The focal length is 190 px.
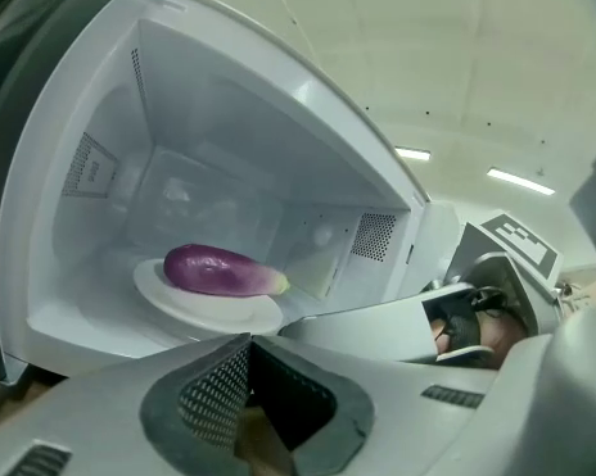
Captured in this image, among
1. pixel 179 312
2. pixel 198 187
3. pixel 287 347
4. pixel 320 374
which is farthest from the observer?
pixel 198 187

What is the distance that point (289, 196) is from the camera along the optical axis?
0.358 metres

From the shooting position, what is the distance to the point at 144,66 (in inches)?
2.93

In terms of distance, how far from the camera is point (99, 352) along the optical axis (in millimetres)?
60

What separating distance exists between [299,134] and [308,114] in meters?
0.029

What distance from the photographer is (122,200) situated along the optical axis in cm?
21.2

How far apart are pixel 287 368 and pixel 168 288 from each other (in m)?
0.126

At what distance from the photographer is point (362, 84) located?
2680 millimetres

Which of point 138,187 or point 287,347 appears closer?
point 287,347

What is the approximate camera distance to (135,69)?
7.2cm

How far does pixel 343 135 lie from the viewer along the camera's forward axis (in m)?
0.131

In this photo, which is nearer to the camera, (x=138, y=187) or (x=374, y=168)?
(x=374, y=168)

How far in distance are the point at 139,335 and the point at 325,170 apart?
214mm

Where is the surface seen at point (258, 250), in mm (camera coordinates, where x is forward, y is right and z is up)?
(397, -81, -27)

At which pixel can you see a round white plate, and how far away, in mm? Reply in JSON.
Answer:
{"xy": [199, 307], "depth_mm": 139}

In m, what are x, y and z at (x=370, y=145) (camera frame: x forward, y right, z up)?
(0.150, 0.061, 0.074)

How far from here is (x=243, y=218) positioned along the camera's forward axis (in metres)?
0.368

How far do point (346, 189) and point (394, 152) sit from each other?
0.071 meters
